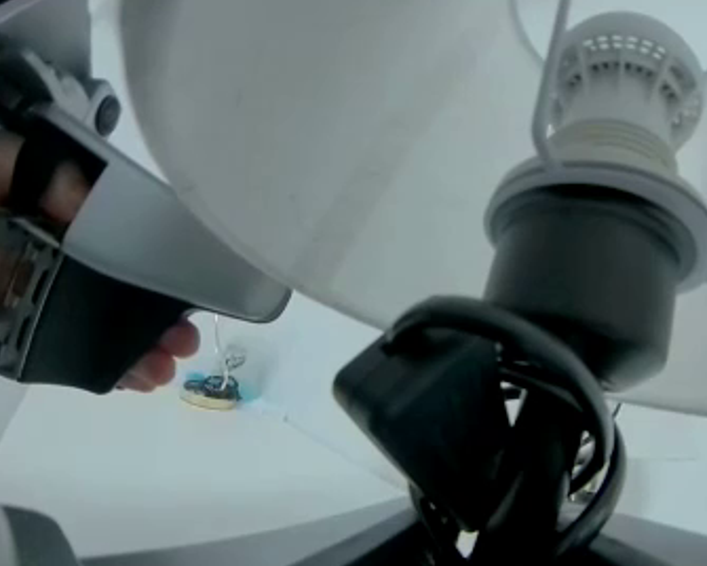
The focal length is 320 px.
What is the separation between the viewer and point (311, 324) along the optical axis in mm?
975

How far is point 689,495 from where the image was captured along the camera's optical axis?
19.6 centimetres

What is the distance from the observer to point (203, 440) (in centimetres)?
60.6

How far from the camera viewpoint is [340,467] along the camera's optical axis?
2.015 feet

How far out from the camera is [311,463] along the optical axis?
0.610 metres

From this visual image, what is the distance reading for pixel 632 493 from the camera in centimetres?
25.8

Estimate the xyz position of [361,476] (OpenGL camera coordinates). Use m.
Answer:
(-0.006, -0.380, -0.585)

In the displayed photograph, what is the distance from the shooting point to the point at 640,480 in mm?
257

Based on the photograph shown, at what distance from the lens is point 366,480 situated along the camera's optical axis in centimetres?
56.8

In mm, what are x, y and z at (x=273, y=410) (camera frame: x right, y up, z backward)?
(-251, -361, -937)

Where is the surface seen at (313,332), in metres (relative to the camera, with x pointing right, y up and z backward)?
(-0.117, -0.139, -0.951)

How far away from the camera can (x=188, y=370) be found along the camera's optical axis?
960 millimetres
